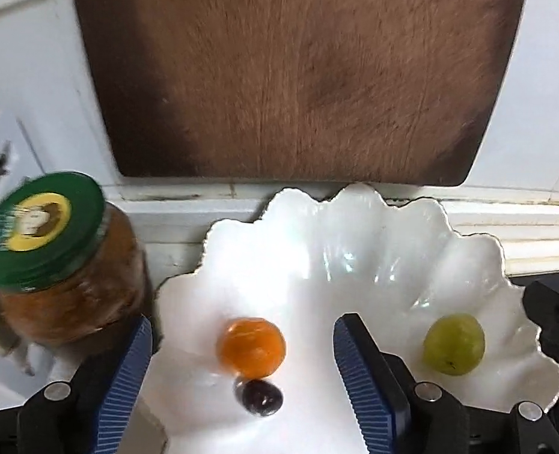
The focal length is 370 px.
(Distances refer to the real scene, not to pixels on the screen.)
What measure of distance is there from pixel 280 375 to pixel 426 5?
26.0cm

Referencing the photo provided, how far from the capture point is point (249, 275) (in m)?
0.278

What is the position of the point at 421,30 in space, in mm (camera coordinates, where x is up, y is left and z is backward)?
(112, -84, -181)

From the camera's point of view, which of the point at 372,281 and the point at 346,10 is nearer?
the point at 346,10

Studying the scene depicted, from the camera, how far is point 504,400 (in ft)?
0.711

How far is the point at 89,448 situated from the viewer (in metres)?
0.059

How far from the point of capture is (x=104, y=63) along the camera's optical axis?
0.191 meters

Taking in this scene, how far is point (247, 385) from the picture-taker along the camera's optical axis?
0.233m

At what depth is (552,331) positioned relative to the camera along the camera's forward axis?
11.8 cm

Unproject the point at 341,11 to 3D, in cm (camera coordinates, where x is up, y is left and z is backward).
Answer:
(11.7, -3.6, -17.5)

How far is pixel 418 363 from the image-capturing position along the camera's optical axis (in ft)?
0.852

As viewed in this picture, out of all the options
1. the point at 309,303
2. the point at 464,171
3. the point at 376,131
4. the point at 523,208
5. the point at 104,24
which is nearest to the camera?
the point at 104,24

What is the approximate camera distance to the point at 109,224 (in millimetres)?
181

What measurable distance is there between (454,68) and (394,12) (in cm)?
5.4

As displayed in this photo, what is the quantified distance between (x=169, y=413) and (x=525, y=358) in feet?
0.829

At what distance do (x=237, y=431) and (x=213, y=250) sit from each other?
12.9 centimetres

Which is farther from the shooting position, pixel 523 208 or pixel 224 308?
pixel 523 208

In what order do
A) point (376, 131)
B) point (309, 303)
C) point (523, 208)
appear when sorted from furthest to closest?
point (523, 208), point (309, 303), point (376, 131)

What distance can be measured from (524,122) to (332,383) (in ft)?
0.881

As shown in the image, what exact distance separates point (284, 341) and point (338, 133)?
146mm

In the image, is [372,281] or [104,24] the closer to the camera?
[104,24]

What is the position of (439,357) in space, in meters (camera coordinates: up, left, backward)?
(-0.092, -0.117, -0.237)

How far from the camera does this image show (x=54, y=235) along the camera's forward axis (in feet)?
0.533
